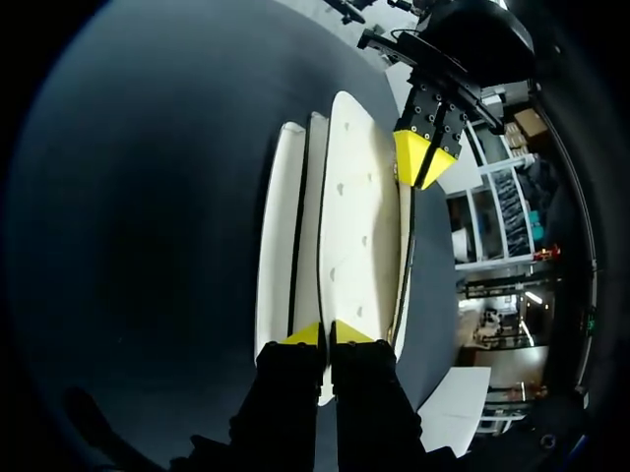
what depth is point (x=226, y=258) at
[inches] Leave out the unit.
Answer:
5.0
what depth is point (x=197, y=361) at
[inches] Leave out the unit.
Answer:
3.9
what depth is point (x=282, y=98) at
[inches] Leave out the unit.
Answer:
7.1
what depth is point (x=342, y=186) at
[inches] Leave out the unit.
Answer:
5.0
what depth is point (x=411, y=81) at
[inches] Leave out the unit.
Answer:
4.7
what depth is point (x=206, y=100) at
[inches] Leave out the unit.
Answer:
4.8
